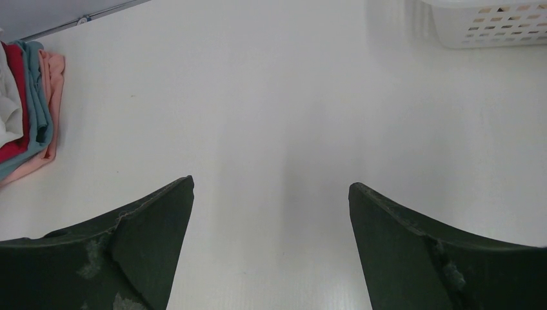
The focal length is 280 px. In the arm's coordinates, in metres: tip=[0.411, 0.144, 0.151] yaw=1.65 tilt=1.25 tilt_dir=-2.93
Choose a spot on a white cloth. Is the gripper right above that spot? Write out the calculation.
White cloth: at (10, 99)
Spot straight below the gripper: (323, 218)
Offset right in the picture ≈ -0.409 m
Offset up in the picture ≈ 0.165 m
Picture right, in the arm's axes = (cos(yaw), sin(yaw)) = (cos(1.65), sin(1.65)) = (-0.079, 0.997)
Picture up, in the arm's axes = (-sin(yaw), cos(yaw)) = (-0.997, -0.079)
Move = offset right * picture right + offset up * picture up = -0.409 * (-0.079, 0.997) + 0.165 * (-0.997, -0.079) = (-0.132, -0.421) m
New position = tip + move = (0.411, 0.144) + (-0.132, -0.421) = (0.279, -0.277) m
Length of the move = sqrt((-0.132)^2 + (-0.421)^2) = 0.441 m
Lined up (within 0.02 m)? 0.441 >= 0.02, so no
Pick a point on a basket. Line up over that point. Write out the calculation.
Basket: at (475, 22)
Spot straight below the gripper: (323, 218)
Offset right in the picture ≈ 0.142 m
Offset up in the picture ≈ 0.140 m
Picture right, in the arm's axes = (cos(yaw), sin(yaw)) = (cos(1.65), sin(1.65)) = (-0.079, 0.997)
Picture up, in the arm's axes = (-sin(yaw), cos(yaw)) = (-0.997, -0.079)
Move = offset right * picture right + offset up * picture up = 0.142 * (-0.079, 0.997) + 0.140 * (-0.997, -0.079) = (-0.151, 0.131) m
New position = tip + move = (0.411, 0.144) + (-0.151, 0.131) = (0.260, 0.275) m
Length of the move = sqrt((-0.151)^2 + 0.131^2) = 0.200 m
Lined up already (within 0.02 m)? 0.200 >= 0.02, so no
